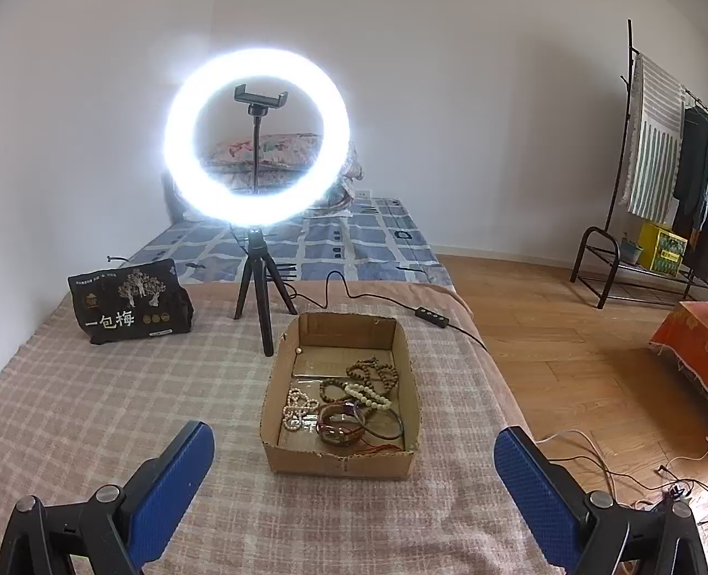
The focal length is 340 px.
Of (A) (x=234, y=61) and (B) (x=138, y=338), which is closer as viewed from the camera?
(A) (x=234, y=61)

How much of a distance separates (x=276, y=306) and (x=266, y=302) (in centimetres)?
13.2

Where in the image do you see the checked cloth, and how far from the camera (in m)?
(129, 411), 0.393 m

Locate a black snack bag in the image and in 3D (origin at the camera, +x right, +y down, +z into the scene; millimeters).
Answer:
(131, 301), at (-404, 14, 524)

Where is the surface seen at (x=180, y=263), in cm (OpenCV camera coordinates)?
(-49.5, -7.8, 88.6)

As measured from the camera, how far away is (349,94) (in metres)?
1.523

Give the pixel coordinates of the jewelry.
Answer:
(343,405)

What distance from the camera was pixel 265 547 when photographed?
0.256 m

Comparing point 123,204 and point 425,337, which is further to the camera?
point 123,204

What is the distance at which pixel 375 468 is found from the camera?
31.8 cm

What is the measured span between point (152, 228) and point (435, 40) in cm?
159.3

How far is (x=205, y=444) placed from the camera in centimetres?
9.4

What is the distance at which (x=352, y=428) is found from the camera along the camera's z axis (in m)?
0.398

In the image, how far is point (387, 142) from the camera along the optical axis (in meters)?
1.652

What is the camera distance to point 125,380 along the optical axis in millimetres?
446

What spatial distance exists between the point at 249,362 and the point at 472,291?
124.2 cm

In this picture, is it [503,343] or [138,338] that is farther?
[503,343]

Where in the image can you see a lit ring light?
(256, 136)

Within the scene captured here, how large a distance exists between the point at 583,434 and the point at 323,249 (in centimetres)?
96.6

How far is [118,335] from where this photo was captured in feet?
1.736

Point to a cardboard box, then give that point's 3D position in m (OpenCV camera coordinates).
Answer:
(343, 463), at (-0.010, 0.176, 0.308)

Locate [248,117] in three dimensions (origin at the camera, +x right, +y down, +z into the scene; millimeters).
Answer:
(-524, -877, 1515)
